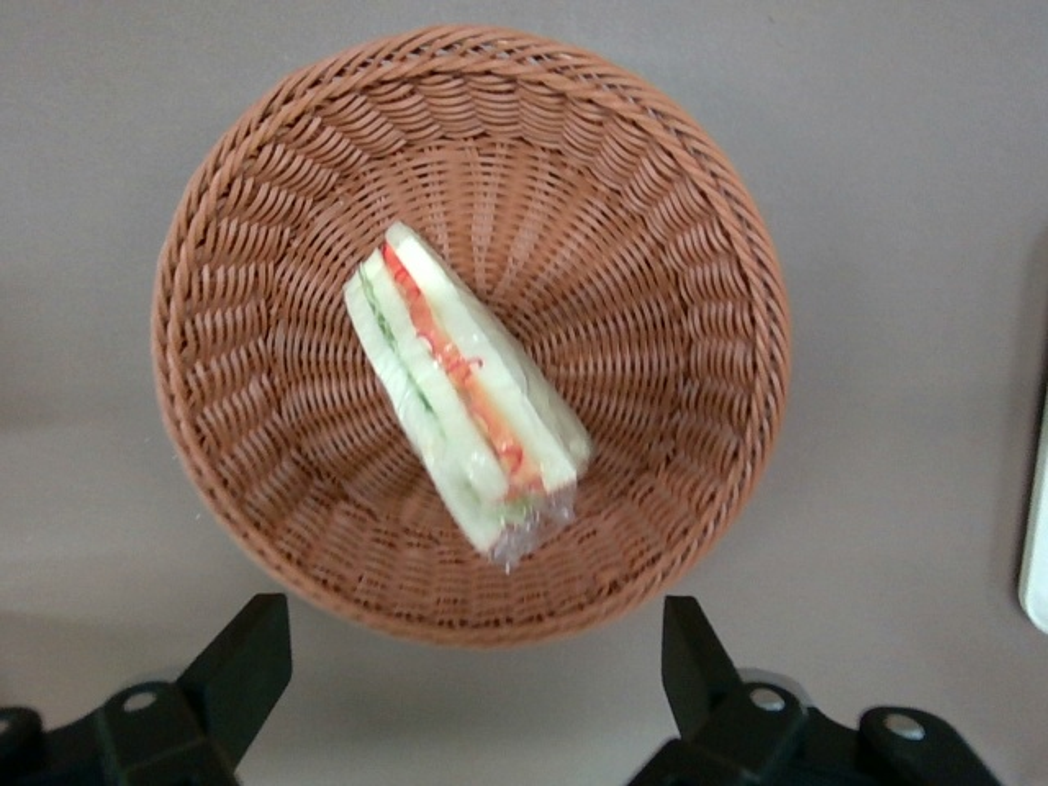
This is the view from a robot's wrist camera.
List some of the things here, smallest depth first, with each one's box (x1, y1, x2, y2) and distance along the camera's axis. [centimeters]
- wrapped sandwich: [344, 223, 593, 568]; 23.6 cm
- brown wicker basket: [152, 26, 789, 647]; 30.8 cm

